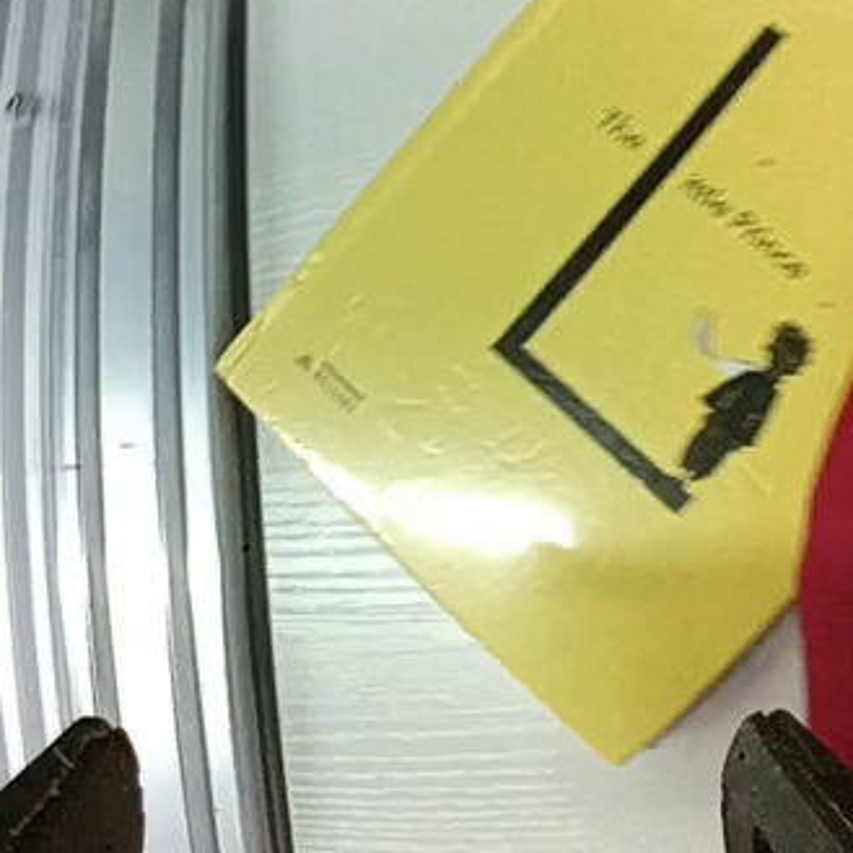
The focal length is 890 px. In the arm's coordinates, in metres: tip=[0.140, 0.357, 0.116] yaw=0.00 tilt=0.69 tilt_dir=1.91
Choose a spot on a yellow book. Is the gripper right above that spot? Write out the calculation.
Yellow book: pixel (566, 353)
Going straight down, the gripper lands at: (575, 615)
Error right in the image: about -0.002 m
Error up in the image: about 0.062 m
Image right, in the arm's axes = (cos(yaw), sin(yaw)) = (cos(0.00), sin(0.00)) = (1.000, 0.000)
Image up, in the arm's axes = (-sin(yaw), cos(yaw)) = (0.000, 1.000)
Move = error right * image right + error up * image up = -0.002 * (1.000, 0.000) + 0.062 * (0.000, 1.000) = (-0.002, 0.062) m
New position = tip + move = (0.140, 0.357) + (-0.002, 0.062) = (0.138, 0.419) m
Length of the move = sqrt((-0.002)^2 + 0.062^2) = 0.062 m
Lined up (within 0.02 m)? 0.062 >= 0.02, so no
